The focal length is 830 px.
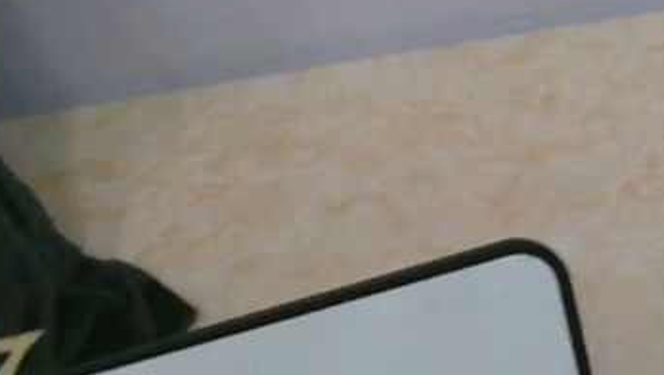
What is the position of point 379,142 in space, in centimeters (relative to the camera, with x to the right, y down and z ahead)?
(3.8, -3.3, 64.2)

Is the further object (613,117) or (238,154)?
(238,154)

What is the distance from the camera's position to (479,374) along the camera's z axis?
31.7 cm

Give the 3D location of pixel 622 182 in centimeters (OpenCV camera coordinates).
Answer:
(20.3, -0.3, 56.8)

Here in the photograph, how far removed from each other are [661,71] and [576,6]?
94mm

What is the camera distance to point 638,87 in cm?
62.4

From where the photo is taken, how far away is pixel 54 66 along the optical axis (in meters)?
0.73

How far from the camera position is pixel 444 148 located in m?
0.62

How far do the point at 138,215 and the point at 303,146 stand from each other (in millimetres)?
137

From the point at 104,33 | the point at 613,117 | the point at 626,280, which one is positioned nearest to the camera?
the point at 626,280

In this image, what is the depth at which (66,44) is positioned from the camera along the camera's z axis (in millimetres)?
719

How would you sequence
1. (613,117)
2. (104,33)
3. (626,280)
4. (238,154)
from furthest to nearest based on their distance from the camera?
1. (104,33)
2. (238,154)
3. (613,117)
4. (626,280)

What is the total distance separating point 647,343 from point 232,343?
0.29 metres

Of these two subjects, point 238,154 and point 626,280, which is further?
point 238,154

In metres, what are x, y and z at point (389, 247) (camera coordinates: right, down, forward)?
(0.041, 0.042, 0.573)

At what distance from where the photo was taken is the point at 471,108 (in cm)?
64.6

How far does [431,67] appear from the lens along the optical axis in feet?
2.25

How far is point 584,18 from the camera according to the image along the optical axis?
27.14 inches

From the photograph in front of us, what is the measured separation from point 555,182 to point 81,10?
39.9 centimetres

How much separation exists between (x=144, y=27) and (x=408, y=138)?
239 millimetres

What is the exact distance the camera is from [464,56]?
2.255ft

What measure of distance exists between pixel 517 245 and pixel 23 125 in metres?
0.56

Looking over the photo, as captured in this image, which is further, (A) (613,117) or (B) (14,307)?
(A) (613,117)
